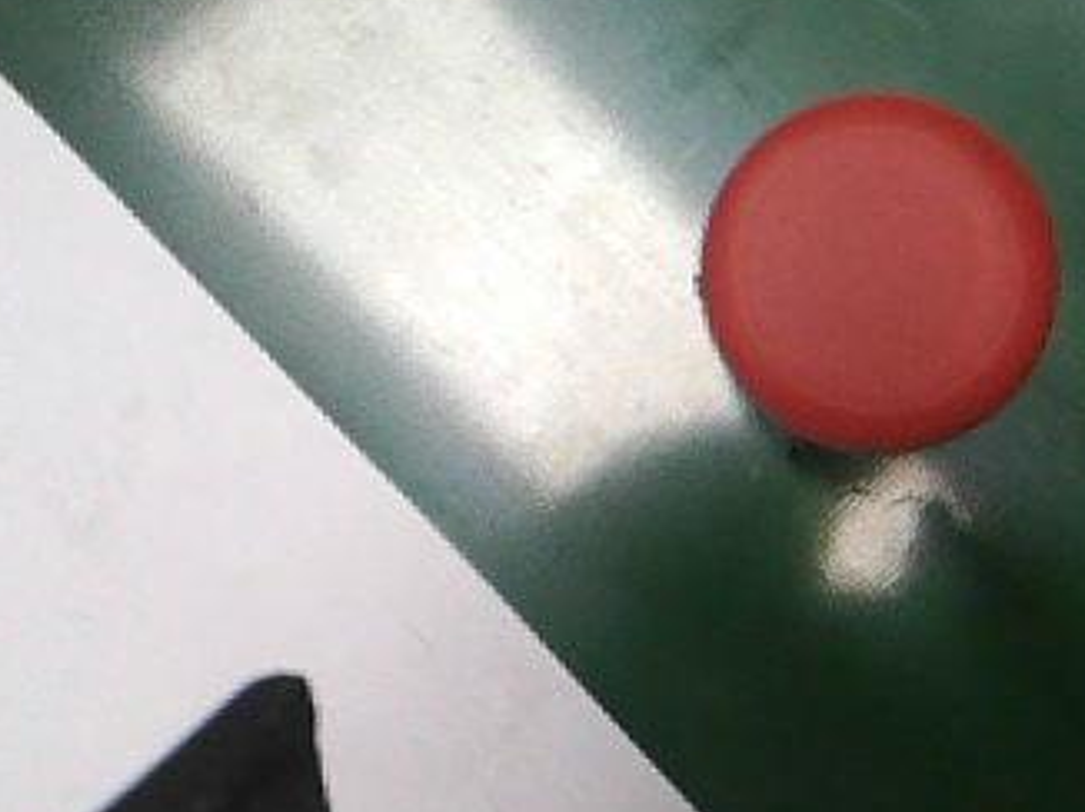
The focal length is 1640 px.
In camera coordinates, the red button located at (880, 241) has a depth of 6 inches.
